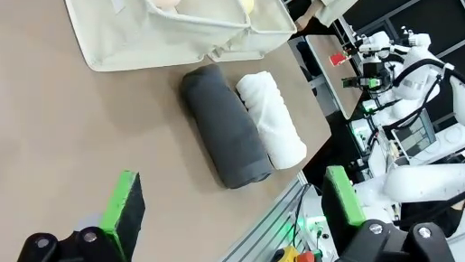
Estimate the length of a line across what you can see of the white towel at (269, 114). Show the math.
Physical size ≈ 20.9 cm
Endpoints: (250, 74), (294, 165)
Apparent size = √((294 − 250)² + (165 − 74)²) = 101 px
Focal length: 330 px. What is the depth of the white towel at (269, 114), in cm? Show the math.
Depth = focal length × physical size ÷ apparent size = 330 × 20.9 ÷ 101 = 68.3 cm
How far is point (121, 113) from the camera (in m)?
0.428
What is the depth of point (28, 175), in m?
0.283
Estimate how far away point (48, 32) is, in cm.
38.2
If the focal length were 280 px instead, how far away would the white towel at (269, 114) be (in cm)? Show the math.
Depth = focal length × physical size ÷ apparent size = 280 × 20.9 ÷ 101 = 57.9 cm
